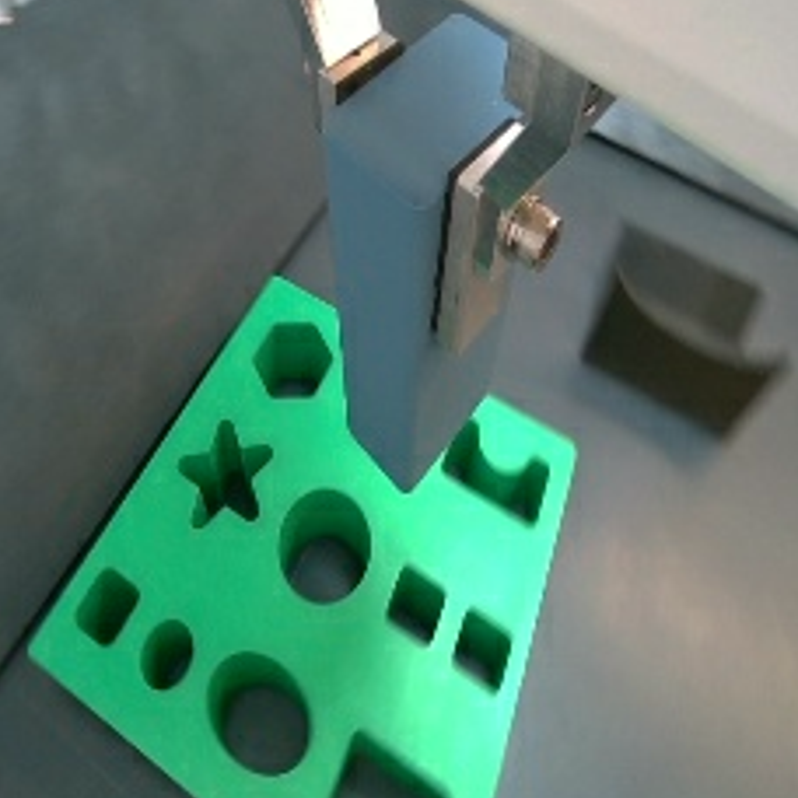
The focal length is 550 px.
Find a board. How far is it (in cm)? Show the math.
Pixel: (386, 677)
Endpoints: (136, 483), (517, 698)
Size in the image = sqrt((517 - 136)^2 + (698 - 483)^2) = 437 px
Physical size ≈ 22.9 cm
Depth = focal length * physical size / size in the image = 550 * 22.9 / 437 = 28.8 cm
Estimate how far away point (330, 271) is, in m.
0.48
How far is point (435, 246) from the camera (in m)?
0.12
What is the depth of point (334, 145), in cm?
12.3
